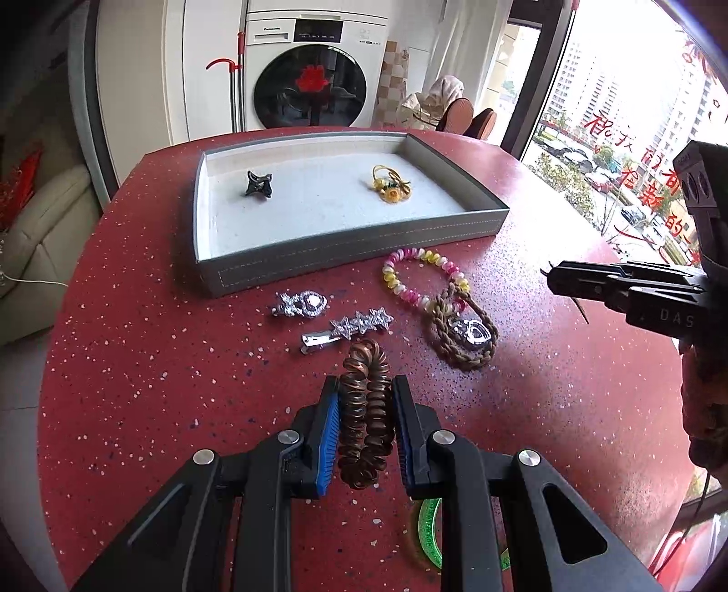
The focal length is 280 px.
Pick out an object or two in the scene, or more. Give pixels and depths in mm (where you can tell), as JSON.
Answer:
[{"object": "grey tray", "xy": [346, 257], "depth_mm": 209}, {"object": "yellow flower hair tie", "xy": [390, 188]}, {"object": "heart pendant", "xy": [464, 335], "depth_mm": 186}, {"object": "washing machine", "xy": [314, 78], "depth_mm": 854}, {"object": "green bangle", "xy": [428, 531]}, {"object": "sofa", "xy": [37, 237]}]

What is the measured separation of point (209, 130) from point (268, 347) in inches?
49.82

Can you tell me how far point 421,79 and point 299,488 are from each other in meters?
1.61

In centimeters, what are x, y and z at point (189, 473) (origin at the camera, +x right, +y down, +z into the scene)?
(-4.7, 4.3, 5.4)

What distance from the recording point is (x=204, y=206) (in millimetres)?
214

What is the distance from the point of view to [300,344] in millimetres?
170

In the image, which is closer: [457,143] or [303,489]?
[303,489]

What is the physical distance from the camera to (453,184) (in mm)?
315

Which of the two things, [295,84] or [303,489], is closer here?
[303,489]

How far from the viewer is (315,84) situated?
881 millimetres

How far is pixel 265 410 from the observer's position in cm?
14.2

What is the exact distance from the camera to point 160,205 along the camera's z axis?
24.2cm

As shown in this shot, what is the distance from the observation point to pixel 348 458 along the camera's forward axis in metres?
0.10

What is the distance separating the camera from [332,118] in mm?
1046

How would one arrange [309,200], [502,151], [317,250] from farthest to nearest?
[502,151]
[309,200]
[317,250]

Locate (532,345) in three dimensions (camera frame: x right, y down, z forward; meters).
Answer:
(0.132, 0.027, 0.197)

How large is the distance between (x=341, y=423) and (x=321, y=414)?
17mm

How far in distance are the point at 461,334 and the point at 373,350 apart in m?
0.09
